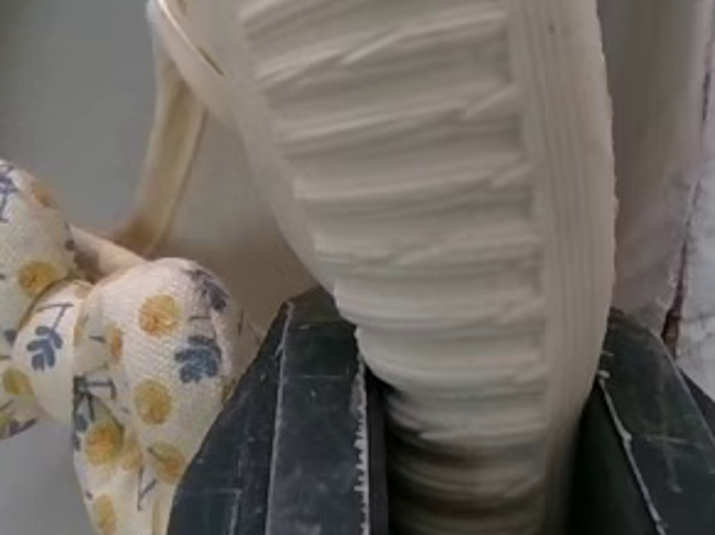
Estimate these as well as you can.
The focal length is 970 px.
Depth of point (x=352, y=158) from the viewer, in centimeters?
6.3 centimeters

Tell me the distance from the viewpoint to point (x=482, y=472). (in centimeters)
7.0 centimeters

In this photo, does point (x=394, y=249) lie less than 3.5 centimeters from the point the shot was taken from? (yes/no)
no

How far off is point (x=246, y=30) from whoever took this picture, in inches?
2.6 inches

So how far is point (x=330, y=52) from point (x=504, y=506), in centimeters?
3.6 centimeters

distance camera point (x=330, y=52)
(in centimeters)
6.2 centimeters

